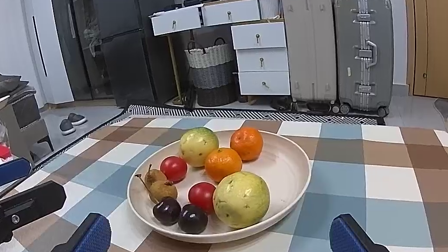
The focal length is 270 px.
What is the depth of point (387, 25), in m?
1.362
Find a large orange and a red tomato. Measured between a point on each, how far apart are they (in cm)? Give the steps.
Large orange: pixel (223, 162), depth: about 32.4 cm
Red tomato: pixel (172, 166), depth: about 34.3 cm
Gap across the image: about 6.6 cm
Depth gap = 34.3 - 32.4 = 1.9 cm
Straight-line distance = sqrt(gap across the image^2 + depth gap^2) = sqrt(6.6^2 + 1.9^2) = 6.9 cm
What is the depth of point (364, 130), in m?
0.412
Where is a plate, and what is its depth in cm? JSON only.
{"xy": [281, 164], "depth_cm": 35.0}
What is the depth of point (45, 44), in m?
3.039
